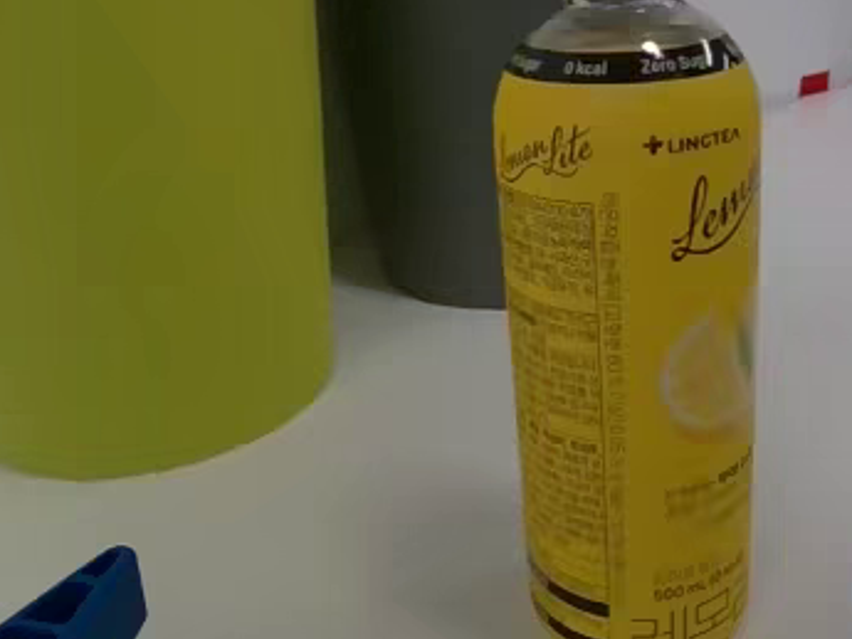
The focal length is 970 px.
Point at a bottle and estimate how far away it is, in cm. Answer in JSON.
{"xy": [628, 151], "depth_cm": 20.5}
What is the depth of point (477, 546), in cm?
32.2
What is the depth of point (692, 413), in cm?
23.3
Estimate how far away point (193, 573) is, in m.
0.32
